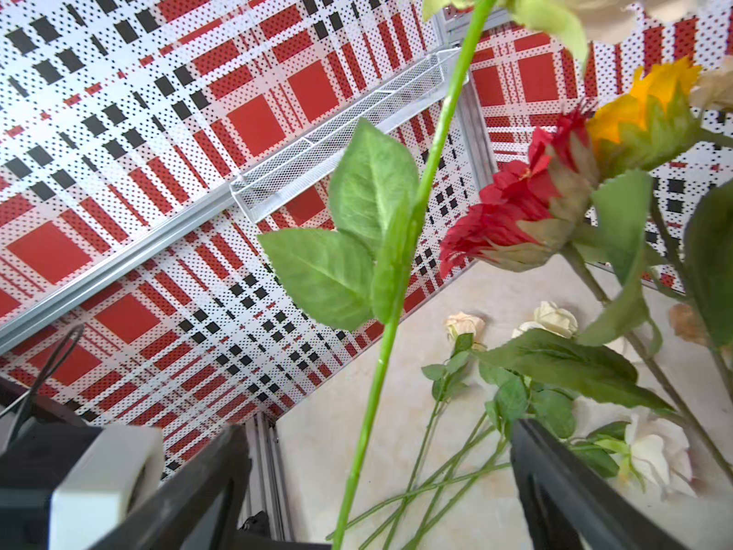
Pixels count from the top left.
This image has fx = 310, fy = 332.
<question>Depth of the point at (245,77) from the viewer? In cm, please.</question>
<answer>Approx. 49.1 cm.</answer>
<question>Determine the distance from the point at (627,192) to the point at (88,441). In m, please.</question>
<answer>Approx. 0.218 m.</answer>
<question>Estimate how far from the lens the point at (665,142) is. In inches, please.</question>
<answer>Approx. 5.6 in.</answer>
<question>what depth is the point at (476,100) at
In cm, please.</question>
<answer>Approx. 64.7 cm.</answer>
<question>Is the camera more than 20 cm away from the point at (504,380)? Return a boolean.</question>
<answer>True</answer>
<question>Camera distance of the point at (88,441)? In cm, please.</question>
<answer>Approx. 12.6 cm.</answer>
